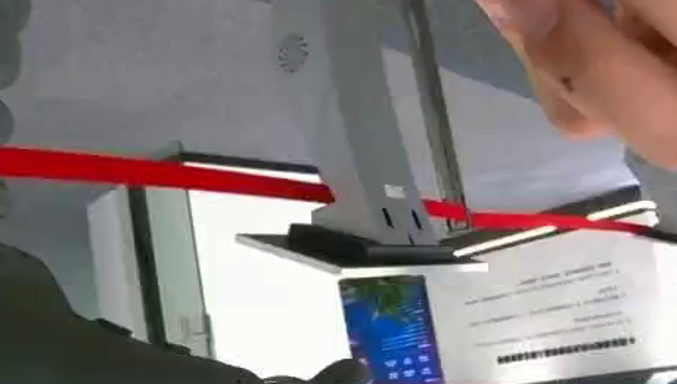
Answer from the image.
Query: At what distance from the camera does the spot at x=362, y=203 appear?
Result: 1.33 m
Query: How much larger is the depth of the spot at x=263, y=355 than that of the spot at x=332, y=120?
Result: 2.10 m
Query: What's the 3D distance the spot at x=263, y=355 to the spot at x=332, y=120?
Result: 2.37 m
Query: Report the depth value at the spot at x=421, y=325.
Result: 7.99 m
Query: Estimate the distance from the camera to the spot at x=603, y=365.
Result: 7.07 m
